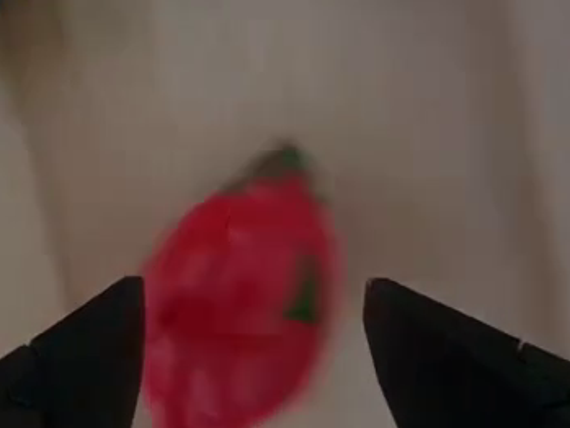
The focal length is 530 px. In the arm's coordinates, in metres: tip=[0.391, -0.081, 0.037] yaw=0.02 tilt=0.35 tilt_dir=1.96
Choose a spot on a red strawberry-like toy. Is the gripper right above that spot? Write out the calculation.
Red strawberry-like toy: pixel (237, 316)
Spot straight below the gripper: (258, 300)
Offset right in the picture ≈ -0.004 m
Offset up in the picture ≈ -0.004 m
Picture right, in the arm's axes = (cos(yaw), sin(yaw)) = (cos(0.02), sin(0.02)) = (1.000, 0.020)
Picture up, in the arm's axes = (-sin(yaw), cos(yaw)) = (-0.020, 1.000)
Move = offset right × picture right + offset up × picture up = -0.004 × (1.000, 0.020) + (-0.004) × (-0.020, 1.000) = (-0.004, -0.004) m
New position = tip + move = (0.391, -0.081) + (-0.004, -0.004) = (0.387, -0.085) m
Distance to move = √((-0.004)² + (-0.004)²) = 0.006 m
Lined up (within 0.02 m)? 0.006 < 0.02, so yes
